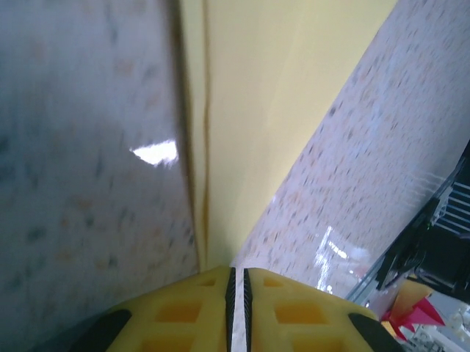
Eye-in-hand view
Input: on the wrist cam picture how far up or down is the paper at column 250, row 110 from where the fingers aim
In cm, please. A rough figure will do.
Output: up: 6
